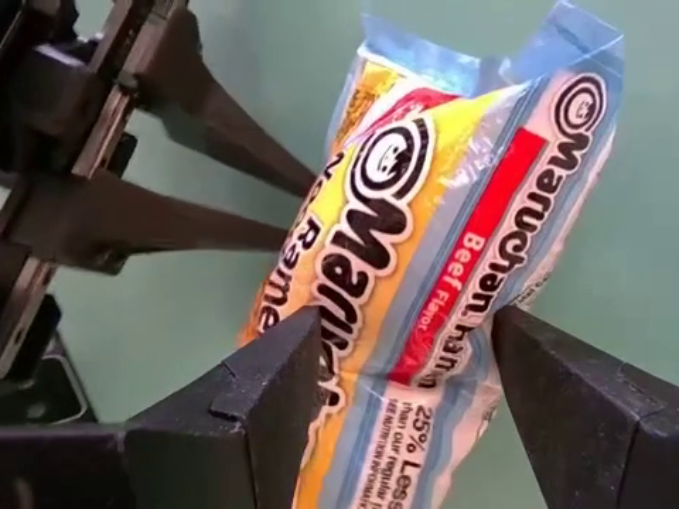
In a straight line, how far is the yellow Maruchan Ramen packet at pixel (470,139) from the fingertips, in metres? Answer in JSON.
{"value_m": 0.046}
